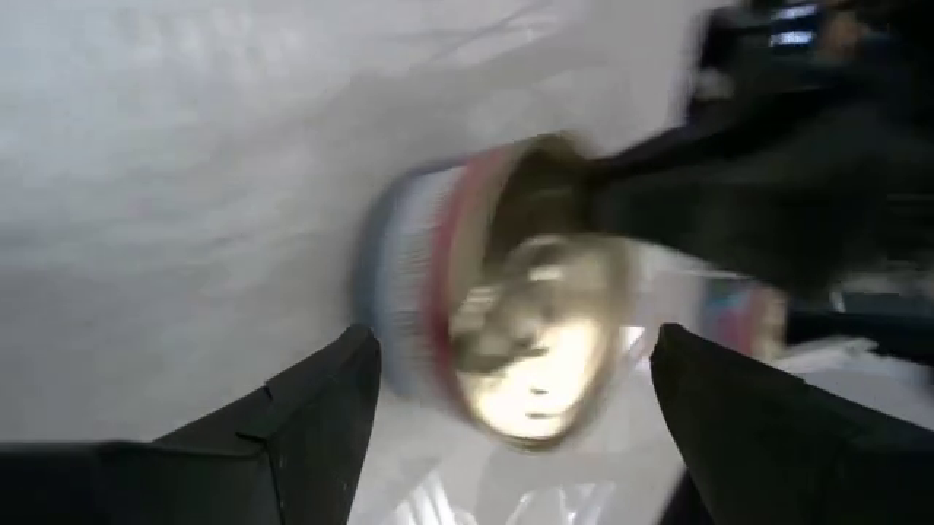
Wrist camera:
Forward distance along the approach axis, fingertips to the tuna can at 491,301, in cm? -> 0.7 centimetres
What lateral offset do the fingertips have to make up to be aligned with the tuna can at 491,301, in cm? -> left by 0.5 centimetres
